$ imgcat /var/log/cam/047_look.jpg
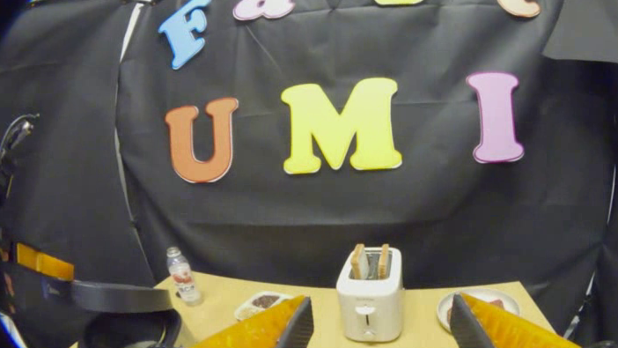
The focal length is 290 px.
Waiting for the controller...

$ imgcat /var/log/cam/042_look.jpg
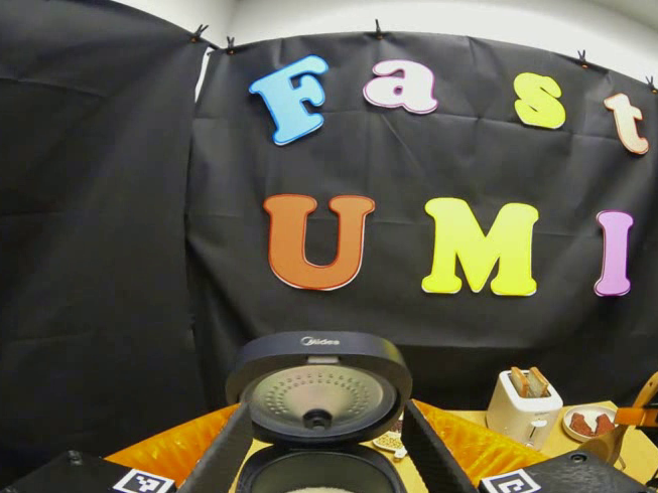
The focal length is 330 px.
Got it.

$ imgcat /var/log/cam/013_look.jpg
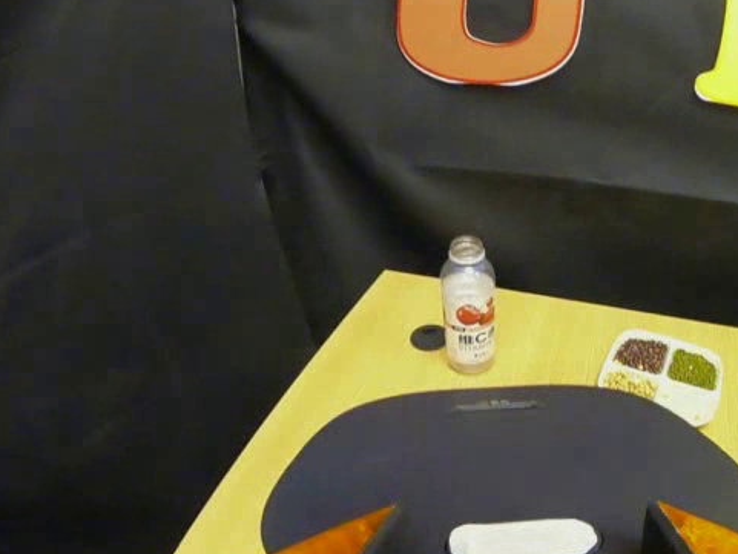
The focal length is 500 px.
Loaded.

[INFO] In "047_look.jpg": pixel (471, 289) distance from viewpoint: 22.4 inches
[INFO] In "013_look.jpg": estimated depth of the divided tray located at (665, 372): 19.5 inches
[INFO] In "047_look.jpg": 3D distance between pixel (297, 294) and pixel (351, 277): 10.5 inches
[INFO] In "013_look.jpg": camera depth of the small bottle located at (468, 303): 19.8 inches
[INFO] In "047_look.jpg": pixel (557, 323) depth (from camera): 24.6 inches
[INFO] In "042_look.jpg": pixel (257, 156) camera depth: 38.2 inches
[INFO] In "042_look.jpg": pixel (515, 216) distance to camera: 32.5 inches
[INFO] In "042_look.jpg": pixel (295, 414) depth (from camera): 14.9 inches
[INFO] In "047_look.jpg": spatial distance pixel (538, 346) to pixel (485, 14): 42.6 inches
